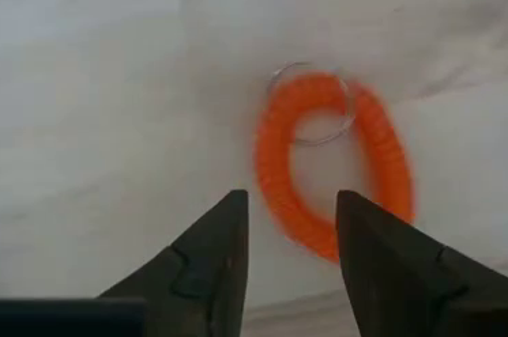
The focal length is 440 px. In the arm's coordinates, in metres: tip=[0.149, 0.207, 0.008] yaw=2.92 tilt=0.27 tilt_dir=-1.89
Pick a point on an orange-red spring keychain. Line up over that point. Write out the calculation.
Orange-red spring keychain: at (334, 166)
Going straight down, the gripper lands at: (286, 193)
Gap right in the image ≈ 0.015 m
Gap up in the image ≈ 0.007 m
Image right, in the arm's axes = (cos(yaw), sin(yaw)) = (cos(2.92), sin(2.92)) = (-0.976, 0.220)
Image up, in the arm's axes = (-sin(yaw), cos(yaw)) = (-0.220, -0.976)
Move = gap right × image right + gap up × image up = 0.015 × (-0.976, 0.220) + 0.007 × (-0.220, -0.976) = (-0.016, -0.004) m
New position = tip + move = (0.149, 0.207) + (-0.016, -0.004) = (0.133, 0.203) m
Distance to move = √((-0.016)² + (-0.004)²) = 0.016 m
Lined up before moving (within 0.02 m)? 0.016 < 0.02, so yes
